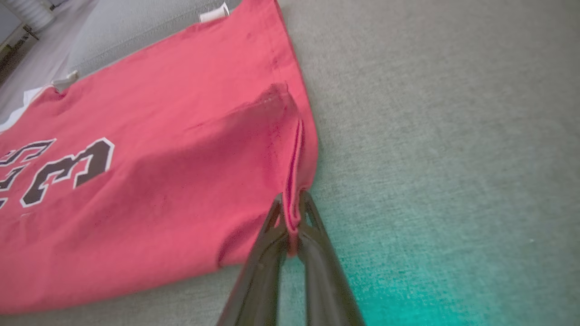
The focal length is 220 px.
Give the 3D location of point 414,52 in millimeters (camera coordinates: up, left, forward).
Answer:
(80, -77, 135)

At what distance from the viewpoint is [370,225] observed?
0.320 feet

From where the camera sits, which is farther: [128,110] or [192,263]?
[128,110]

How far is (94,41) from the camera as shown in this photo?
42.0cm

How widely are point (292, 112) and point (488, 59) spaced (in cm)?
11.8

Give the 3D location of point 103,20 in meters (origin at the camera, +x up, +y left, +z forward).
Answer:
(0.327, 0.380, 0.430)

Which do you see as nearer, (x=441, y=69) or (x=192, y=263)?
(x=192, y=263)

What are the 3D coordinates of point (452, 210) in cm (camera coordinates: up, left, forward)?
(-1.3, -6.9, 9.3)

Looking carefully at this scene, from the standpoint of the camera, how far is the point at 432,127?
0.361ft

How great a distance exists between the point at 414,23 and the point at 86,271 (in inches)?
9.62

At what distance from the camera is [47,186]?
0.155 meters

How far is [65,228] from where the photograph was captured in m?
0.117

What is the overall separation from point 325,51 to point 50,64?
239.8 cm

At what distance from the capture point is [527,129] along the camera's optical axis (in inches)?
3.92

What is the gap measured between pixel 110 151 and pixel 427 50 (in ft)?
0.723

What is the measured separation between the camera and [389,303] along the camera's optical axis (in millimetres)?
85

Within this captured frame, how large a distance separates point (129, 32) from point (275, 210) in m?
0.524

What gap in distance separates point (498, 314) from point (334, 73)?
0.142 m

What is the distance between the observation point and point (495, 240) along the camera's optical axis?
0.280ft

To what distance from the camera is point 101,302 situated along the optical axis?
11.2 centimetres

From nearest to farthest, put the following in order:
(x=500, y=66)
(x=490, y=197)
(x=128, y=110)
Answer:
(x=490, y=197), (x=500, y=66), (x=128, y=110)

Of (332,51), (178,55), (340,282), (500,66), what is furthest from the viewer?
(178,55)

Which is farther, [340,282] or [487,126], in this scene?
[487,126]
